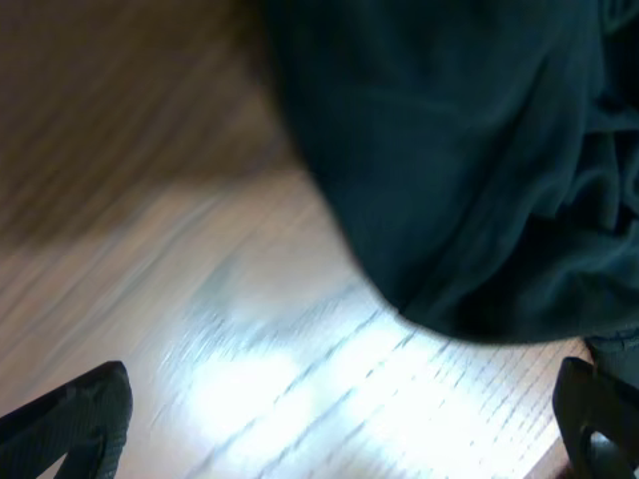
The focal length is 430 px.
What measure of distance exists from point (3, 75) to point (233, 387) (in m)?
0.127

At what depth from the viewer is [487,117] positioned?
0.527 ft

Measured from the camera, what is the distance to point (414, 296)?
17.4 centimetres

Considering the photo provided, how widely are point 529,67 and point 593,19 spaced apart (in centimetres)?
3.3

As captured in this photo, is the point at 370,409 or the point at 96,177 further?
the point at 370,409

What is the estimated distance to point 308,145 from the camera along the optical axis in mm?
154

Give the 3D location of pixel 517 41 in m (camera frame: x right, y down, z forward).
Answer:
(0.073, -0.073, 0.155)

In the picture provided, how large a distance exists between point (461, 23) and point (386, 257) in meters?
0.089

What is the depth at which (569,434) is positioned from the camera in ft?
0.287

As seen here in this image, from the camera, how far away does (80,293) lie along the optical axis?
14.7 centimetres

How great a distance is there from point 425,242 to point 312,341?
0.194 feet

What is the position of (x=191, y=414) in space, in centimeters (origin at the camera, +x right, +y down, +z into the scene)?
(-4.8, 6.6, 16.4)

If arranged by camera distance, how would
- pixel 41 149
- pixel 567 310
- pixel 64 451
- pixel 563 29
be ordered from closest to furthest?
pixel 64 451 → pixel 41 149 → pixel 563 29 → pixel 567 310

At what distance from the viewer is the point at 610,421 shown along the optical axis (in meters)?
0.073

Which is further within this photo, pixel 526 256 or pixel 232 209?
pixel 526 256

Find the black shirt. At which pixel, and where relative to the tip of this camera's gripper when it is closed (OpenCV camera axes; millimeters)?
(517, 159), offset (74, -66, 73)

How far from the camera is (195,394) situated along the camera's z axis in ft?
0.534

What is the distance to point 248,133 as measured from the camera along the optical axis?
14.9cm
